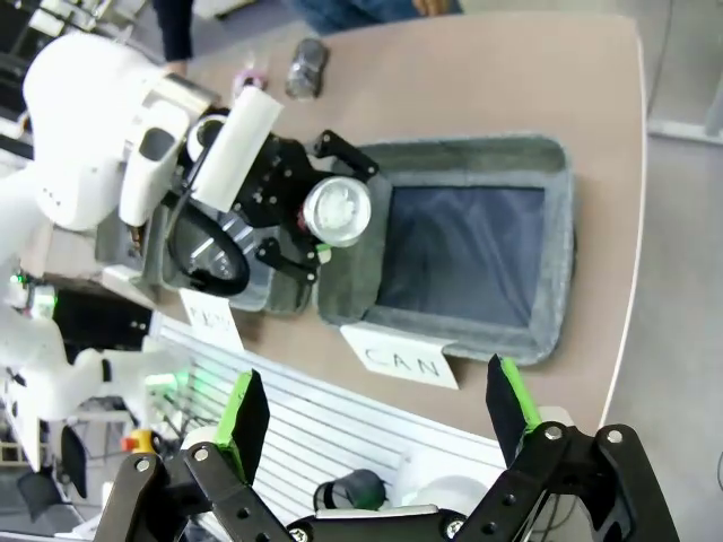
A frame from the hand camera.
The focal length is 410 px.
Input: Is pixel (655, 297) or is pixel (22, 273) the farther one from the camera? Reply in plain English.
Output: Pixel (22, 273) is further.
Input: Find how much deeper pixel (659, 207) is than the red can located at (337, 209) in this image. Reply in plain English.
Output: Estimated 780 mm.
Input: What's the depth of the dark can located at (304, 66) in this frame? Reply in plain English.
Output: The dark can located at (304, 66) sits about 647 mm away.
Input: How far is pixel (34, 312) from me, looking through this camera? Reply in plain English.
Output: I'd estimate 1494 mm.
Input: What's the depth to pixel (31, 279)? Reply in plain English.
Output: About 1503 mm from the camera.
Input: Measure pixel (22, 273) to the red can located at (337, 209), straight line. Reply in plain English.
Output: 2134 mm
